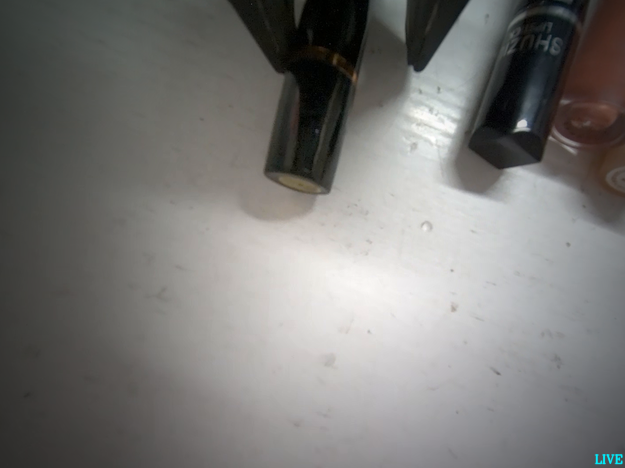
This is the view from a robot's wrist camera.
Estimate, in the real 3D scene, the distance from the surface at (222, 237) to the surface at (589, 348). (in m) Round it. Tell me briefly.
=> Around 0.12 meters, point to point.
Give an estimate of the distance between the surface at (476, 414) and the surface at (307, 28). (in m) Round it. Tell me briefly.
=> Approximately 0.11 meters.
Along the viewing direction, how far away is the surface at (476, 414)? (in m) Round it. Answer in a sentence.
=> I'd say 0.08 meters.
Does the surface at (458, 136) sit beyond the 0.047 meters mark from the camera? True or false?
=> True
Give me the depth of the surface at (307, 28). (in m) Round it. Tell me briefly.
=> Depth: 0.08 meters.
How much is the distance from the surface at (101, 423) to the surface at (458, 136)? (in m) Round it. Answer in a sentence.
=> It's about 0.13 meters.
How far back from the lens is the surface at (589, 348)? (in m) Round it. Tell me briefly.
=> Roughly 0.08 meters.
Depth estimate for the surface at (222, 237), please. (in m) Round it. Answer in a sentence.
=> I'd say 0.09 meters.
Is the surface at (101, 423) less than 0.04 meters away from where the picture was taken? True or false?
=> False
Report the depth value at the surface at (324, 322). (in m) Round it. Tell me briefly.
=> Approximately 0.09 meters.
